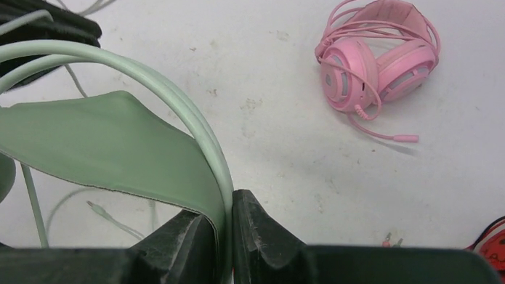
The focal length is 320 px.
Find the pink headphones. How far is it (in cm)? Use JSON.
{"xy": [365, 81], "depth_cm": 40.7}
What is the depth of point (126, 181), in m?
0.107
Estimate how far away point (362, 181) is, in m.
0.469
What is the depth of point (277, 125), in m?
0.508
